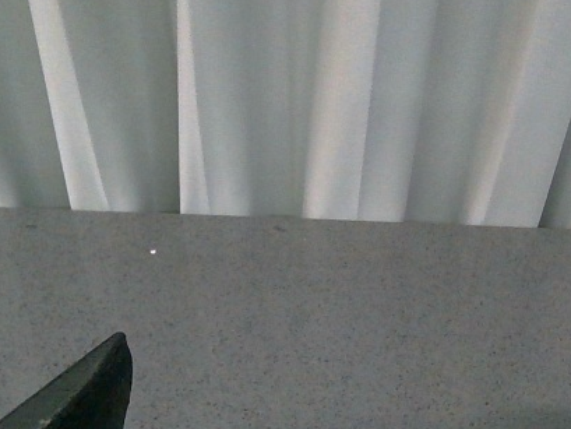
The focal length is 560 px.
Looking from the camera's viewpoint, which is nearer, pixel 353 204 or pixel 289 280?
pixel 289 280

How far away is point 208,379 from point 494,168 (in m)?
0.394

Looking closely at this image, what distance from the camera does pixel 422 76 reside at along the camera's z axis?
58.6cm

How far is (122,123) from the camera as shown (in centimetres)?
63.7

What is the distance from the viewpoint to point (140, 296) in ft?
1.777

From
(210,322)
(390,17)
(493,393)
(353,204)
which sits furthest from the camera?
(353,204)

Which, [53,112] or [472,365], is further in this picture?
[53,112]

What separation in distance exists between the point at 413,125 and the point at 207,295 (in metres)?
0.290

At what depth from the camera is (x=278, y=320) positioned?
20.15 inches

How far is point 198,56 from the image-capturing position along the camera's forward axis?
1.847 ft

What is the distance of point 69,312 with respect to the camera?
519 millimetres

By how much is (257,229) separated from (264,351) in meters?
0.206

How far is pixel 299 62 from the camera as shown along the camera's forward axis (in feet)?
1.995

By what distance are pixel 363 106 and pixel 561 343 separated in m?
0.305

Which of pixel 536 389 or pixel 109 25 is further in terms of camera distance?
pixel 109 25

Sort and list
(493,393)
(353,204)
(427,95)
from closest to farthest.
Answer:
(493,393), (427,95), (353,204)

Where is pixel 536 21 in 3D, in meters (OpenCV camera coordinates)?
(0.242, -0.185, 0.532)

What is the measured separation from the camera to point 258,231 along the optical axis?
652 millimetres

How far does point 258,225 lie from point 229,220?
0.037 m

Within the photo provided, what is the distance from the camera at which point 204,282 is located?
562 millimetres

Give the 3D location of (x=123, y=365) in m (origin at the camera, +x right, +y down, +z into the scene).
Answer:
(-0.028, 0.026, 0.096)

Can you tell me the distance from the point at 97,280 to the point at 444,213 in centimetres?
41.6

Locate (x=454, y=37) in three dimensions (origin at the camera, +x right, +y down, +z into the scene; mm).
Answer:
(175, -183, 576)
